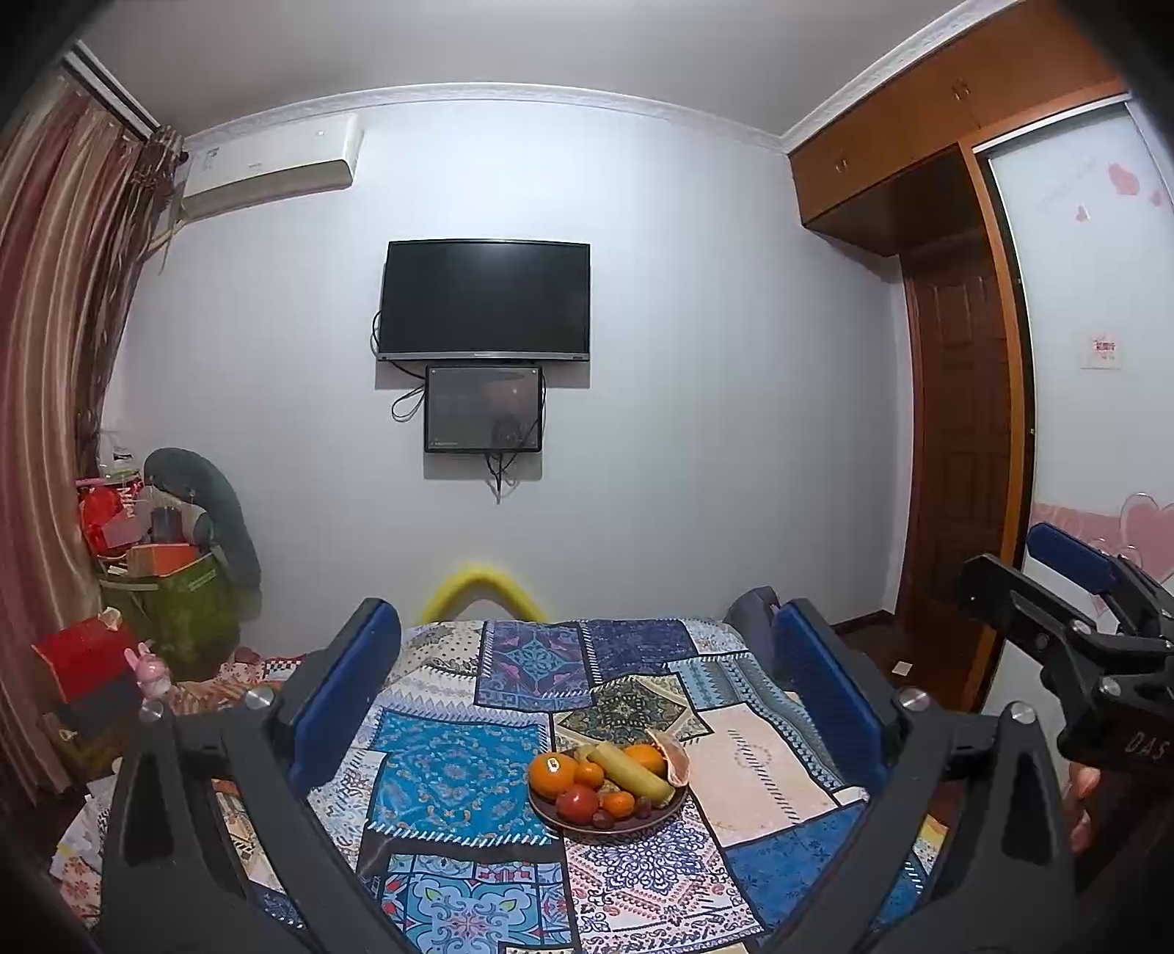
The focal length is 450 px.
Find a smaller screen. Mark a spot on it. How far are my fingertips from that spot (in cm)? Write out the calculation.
Where the fingertips would meet: pixel (587, 591), depth ≈ 13.1 cm
Smaller screen: pixel (483, 409), depth ≈ 143.4 cm
Ahead = object depth - fingertip depth = 143.4 - 13.1 = 130.3 cm
Right of the fingertips ≈ -34.0 cm
Down from the fingertips ≈ -24.3 cm
Straight-line distance = sqrt(ahead^2 + right^2 + down^2) = sqrt(130.3^2 + (-34.0)^2 + (-24.3)^2) = 136.8 cm
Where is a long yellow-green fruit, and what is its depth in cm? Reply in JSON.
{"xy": [631, 771], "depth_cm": 43.8}
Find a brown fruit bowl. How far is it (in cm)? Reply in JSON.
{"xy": [607, 815], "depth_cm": 39.2}
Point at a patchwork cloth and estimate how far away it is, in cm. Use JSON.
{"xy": [454, 778], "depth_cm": 45.7}
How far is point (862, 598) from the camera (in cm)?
198.6
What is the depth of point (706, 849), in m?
0.35
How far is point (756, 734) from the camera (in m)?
0.56
